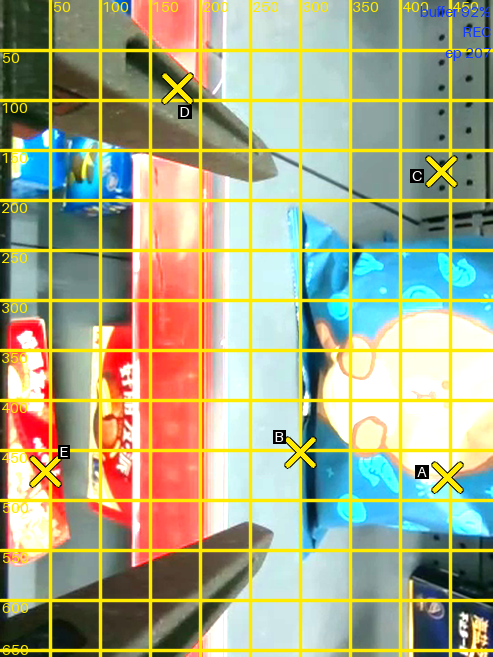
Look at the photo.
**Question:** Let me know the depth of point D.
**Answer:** around 8.7 cm

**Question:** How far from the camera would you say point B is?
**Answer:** around 28.7 cm

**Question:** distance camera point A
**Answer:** around 25.6 cm

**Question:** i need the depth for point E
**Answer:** around 47.7 cm

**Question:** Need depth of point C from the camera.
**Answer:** around 44.9 cm

